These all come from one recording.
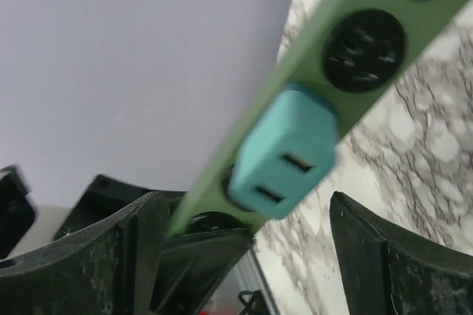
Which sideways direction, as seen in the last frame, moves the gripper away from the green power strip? Left.
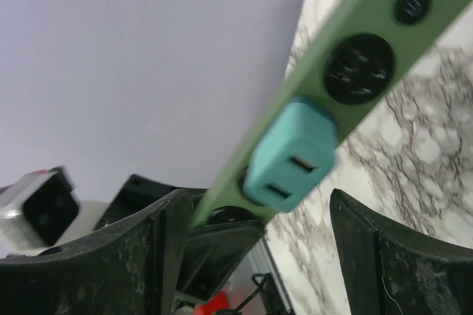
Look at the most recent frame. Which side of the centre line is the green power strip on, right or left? Right.
